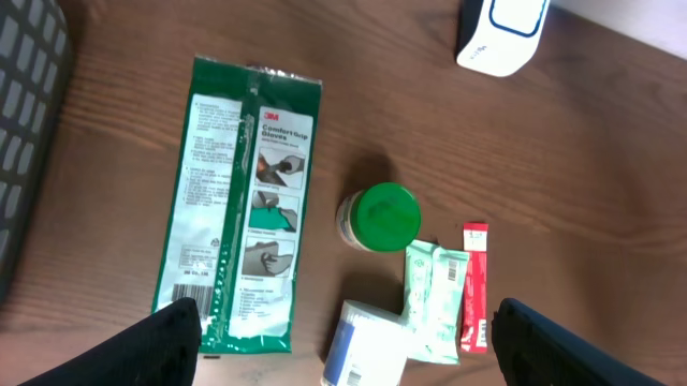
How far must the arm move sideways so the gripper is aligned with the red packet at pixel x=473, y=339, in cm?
15.5 cm to the right, roughly.
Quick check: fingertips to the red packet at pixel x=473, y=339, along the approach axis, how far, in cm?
22.8 cm from the fingertips.
